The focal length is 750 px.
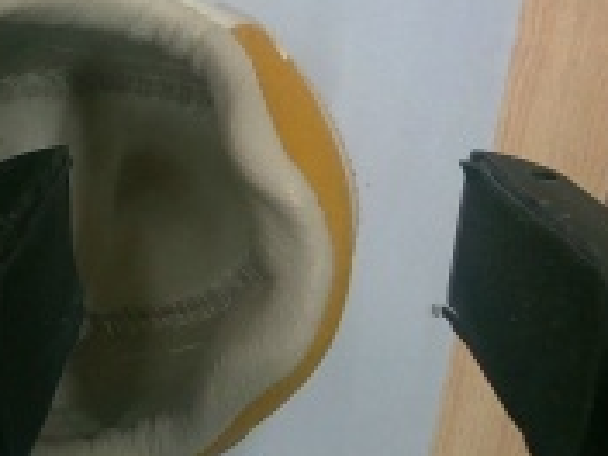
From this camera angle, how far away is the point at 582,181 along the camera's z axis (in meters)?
0.189

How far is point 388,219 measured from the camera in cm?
15.3

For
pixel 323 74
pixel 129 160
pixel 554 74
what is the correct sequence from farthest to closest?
pixel 554 74
pixel 323 74
pixel 129 160

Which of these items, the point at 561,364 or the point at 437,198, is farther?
the point at 437,198

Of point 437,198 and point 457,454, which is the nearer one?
point 437,198

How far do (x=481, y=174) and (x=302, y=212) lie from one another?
0.034 m

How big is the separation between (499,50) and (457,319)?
0.071 m

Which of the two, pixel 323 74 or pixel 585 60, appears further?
pixel 585 60

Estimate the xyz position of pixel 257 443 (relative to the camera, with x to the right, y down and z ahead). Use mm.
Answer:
(-10, 43, 152)

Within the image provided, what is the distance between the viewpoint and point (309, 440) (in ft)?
0.507

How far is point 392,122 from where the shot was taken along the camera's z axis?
0.495ft

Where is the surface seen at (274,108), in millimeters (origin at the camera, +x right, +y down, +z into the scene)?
(-3, -12, 76)

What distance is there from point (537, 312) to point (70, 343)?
0.055 meters

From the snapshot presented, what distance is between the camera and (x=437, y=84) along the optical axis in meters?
0.153

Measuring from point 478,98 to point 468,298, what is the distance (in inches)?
2.55

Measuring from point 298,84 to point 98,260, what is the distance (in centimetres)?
5.2

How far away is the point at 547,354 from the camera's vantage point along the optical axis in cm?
8.6

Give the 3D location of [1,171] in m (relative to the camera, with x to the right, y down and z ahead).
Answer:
(-0.036, -0.007, 0.086)

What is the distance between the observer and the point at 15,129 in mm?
105

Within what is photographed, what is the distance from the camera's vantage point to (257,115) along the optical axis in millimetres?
75

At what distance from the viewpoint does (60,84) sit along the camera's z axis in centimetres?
10.7

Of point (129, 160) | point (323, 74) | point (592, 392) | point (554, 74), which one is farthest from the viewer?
point (554, 74)
